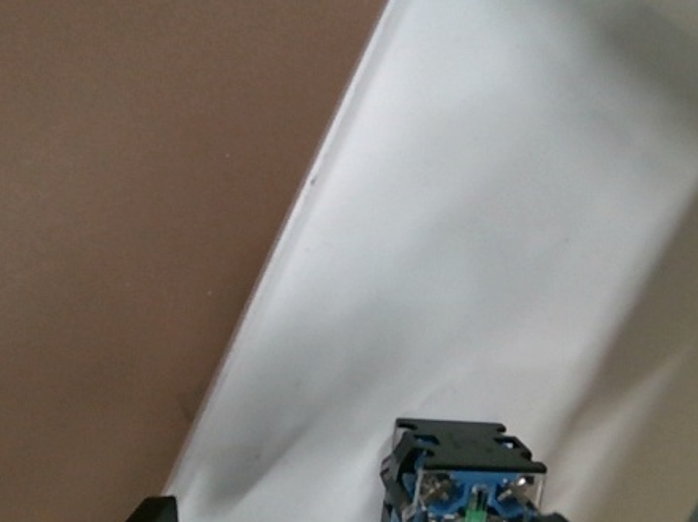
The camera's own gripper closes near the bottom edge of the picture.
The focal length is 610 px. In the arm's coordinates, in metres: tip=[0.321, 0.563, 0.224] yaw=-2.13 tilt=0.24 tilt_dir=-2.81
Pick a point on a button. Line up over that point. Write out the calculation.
Button: at (462, 508)
Spot straight below the gripper: (355, 488)
Offset right in the image ≈ 0.022 m
Offset up in the image ≈ 0.010 m (measured in the arm's xy plane; from this camera angle, the point appears below the landing spot)
Image right, in the arm's axes = (cos(yaw), sin(yaw)) = (cos(-2.13), sin(-2.13)) = (-0.531, -0.848)
Image up, in the arm's axes = (-sin(yaw), cos(yaw)) = (0.848, -0.531)
Move = offset right × image right + offset up × image up = 0.022 × (-0.531, -0.848) + 0.010 × (0.848, -0.531) = (-0.003, -0.024) m
Target = tip + move = (0.321, 0.563) + (-0.003, -0.024) = (0.318, 0.539) m
Distance to move = √((-0.003)² + (-0.024)²) = 0.024 m
Lined up to begin with (within 0.02 m)? 0.024 ≥ 0.02, so no
